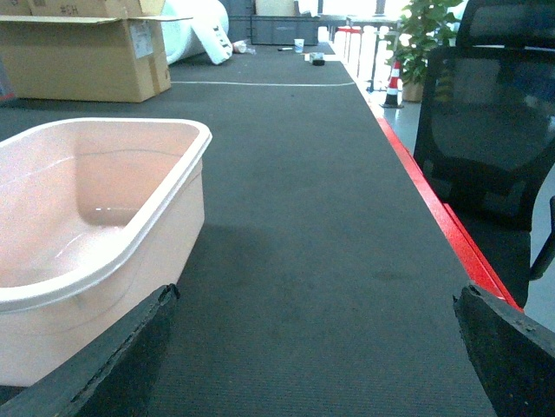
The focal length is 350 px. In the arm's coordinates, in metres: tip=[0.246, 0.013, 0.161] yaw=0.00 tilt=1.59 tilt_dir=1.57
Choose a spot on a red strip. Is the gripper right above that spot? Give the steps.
Red strip: at (477, 265)
Going straight down, the gripper lands: below the image
Gap right in the image ≈ 0.241 m
Gap up in the image ≈ 0.286 m
Image right, in the arm's axes = (cos(yaw), sin(yaw)) = (cos(0.00), sin(0.00)) = (1.000, 0.000)
Image up, in the arm's axes = (-sin(yaw), cos(yaw)) = (0.000, 1.000)
Move = gap right × image right + gap up × image up = 0.241 × (1.000, 0.000) + 0.286 × (0.000, 1.000) = (0.241, 0.286) m
Target = tip + move = (0.246, 0.013) + (0.241, 0.286) = (0.487, 0.299) m
Length of the move = √(0.241² + 0.286²) = 0.374 m
Lined up (within 0.02 m)? 0.374 ≥ 0.02, so no
